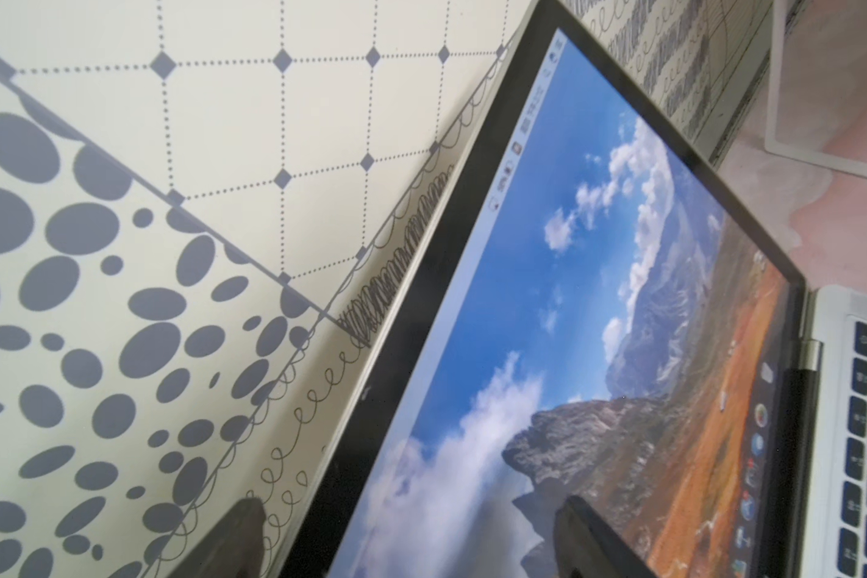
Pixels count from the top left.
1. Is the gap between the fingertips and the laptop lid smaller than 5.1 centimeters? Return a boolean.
false
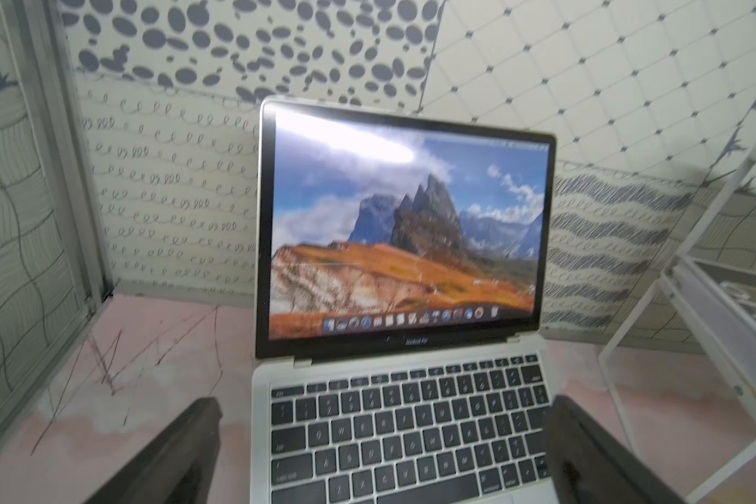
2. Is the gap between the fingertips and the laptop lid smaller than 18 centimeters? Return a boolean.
false
